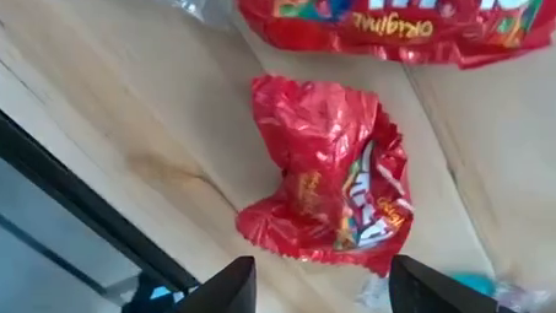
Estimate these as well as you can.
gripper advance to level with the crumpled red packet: 1.6 cm
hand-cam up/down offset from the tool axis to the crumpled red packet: Up: 2.1 cm
